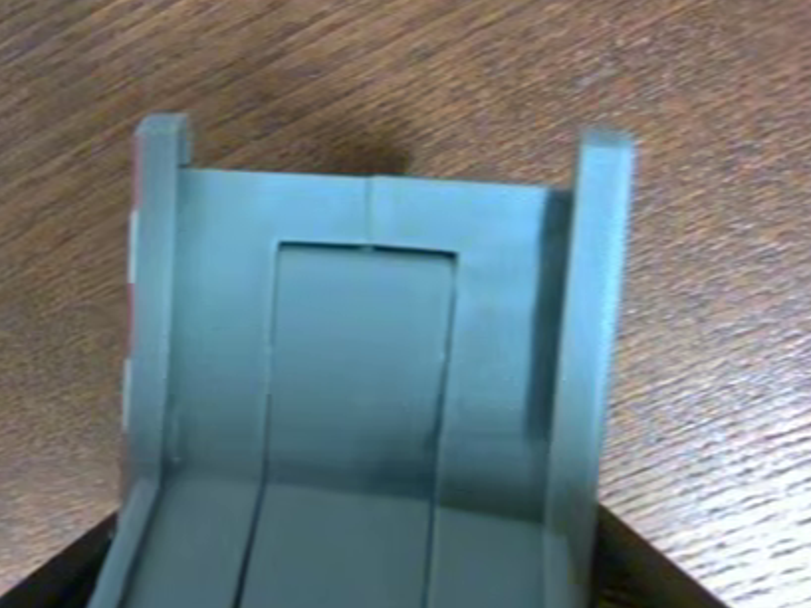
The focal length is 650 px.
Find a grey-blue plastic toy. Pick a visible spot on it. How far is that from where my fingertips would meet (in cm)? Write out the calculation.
Where the fingertips would meet: at (338, 540), depth ≈ 9.5 cm
Grey-blue plastic toy: at (377, 309), depth ≈ 7.0 cm
Ahead = object depth - fingertip depth = 7.0 - 9.5 = -2.5 cm
Right of the fingertips ≈ 0.4 cm
Down from the fingertips ≈ -3.4 cm
Straight-line distance = sqrt(ahead^2 + right^2 + down^2) = sqrt((-2.5)^2 + 0.4^2 + (-3.4)^2) = 4.2 cm
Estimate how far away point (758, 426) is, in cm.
11.6
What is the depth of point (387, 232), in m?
0.068
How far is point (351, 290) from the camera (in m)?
0.070
